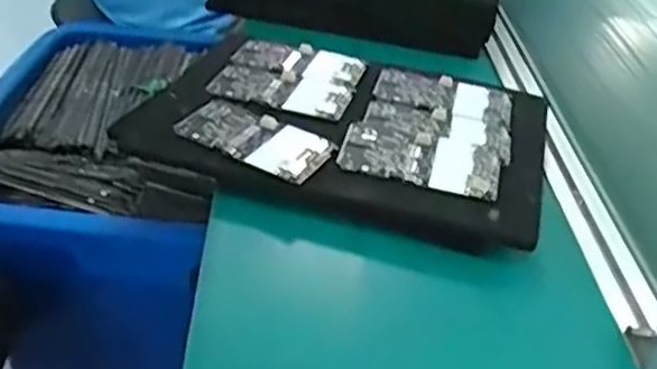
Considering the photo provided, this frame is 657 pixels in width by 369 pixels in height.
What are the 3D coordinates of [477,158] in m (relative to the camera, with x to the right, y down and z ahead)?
(0.126, -0.022, 0.612)

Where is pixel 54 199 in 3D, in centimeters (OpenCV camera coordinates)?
(-28.2, 1.5, 73.9)

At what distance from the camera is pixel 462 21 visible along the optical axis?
863 millimetres

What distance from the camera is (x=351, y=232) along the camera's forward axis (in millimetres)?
569

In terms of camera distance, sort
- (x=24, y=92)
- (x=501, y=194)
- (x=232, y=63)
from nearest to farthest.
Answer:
(x=501, y=194)
(x=232, y=63)
(x=24, y=92)

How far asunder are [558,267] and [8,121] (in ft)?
2.107

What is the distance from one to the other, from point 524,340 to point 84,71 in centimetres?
66.4

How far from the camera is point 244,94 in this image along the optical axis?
674 mm

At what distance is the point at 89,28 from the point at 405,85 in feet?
1.688

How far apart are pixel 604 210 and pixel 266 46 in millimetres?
381

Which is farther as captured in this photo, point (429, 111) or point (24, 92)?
point (24, 92)

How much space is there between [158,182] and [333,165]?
22.6 centimetres

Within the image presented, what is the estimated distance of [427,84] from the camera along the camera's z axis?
28.22 inches

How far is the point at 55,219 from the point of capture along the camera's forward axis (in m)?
0.697

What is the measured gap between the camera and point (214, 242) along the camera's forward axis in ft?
1.801

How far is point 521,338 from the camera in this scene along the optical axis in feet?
1.645

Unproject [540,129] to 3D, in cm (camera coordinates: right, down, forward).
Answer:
(20.5, -5.3, 69.3)

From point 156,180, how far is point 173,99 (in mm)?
103

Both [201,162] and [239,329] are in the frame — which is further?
[201,162]

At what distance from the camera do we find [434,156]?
0.610 meters

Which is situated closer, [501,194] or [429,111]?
[501,194]

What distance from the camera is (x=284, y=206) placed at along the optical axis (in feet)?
1.877

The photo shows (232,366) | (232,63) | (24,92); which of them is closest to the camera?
(232,366)
